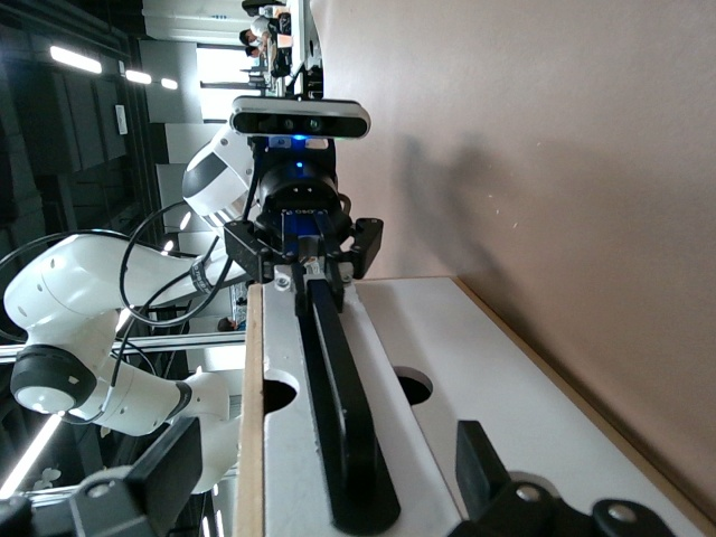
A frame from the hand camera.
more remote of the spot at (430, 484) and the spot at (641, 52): The spot at (641, 52).
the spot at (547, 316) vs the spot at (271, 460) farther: The spot at (547, 316).
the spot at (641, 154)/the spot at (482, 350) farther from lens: The spot at (482, 350).
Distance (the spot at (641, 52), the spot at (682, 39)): 22 millimeters.
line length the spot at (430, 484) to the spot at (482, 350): 142 millimeters.
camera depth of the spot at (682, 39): 199 millimeters.
